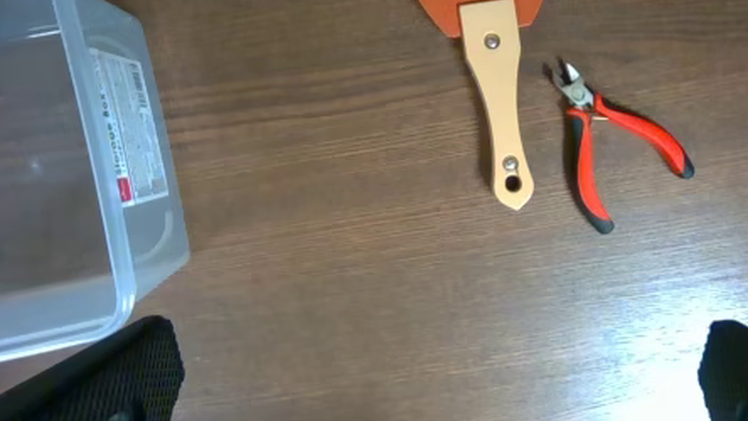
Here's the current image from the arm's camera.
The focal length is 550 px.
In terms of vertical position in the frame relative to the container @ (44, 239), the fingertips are further down.
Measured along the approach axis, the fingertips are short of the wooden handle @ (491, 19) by 0.266 m.
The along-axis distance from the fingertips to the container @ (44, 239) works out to 0.220 m.
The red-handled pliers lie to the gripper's right.
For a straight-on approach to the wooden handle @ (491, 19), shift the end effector 0.033 m to the right and 0.002 m up.
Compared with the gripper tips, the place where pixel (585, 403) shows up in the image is lower.
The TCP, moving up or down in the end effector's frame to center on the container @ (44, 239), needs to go 0.130 m down.
